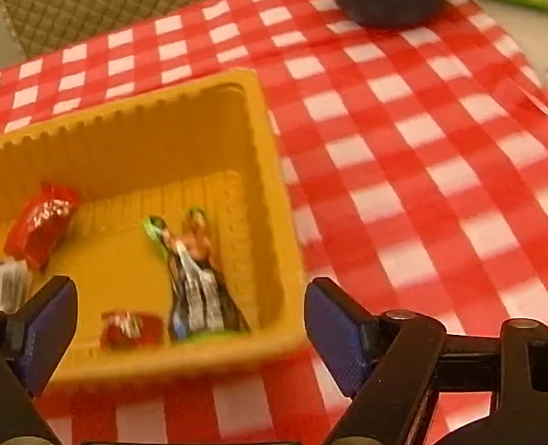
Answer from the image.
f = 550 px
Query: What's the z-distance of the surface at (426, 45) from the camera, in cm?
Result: Around 45.8 centimeters.
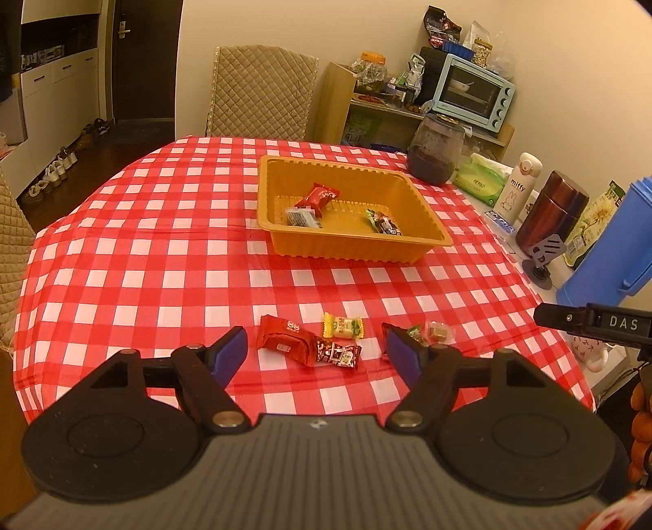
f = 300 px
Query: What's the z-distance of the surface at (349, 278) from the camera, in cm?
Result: Around 40.6 centimeters.
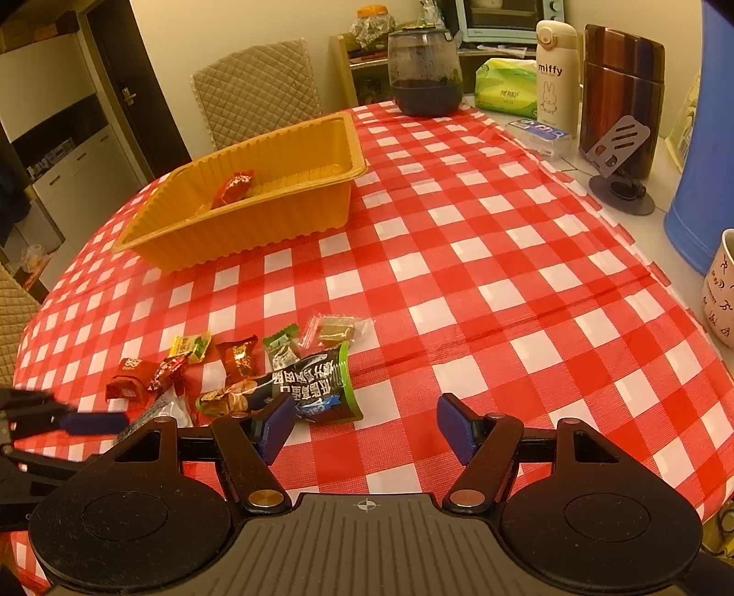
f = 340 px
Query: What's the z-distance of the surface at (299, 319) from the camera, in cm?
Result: Around 26.0 centimeters.
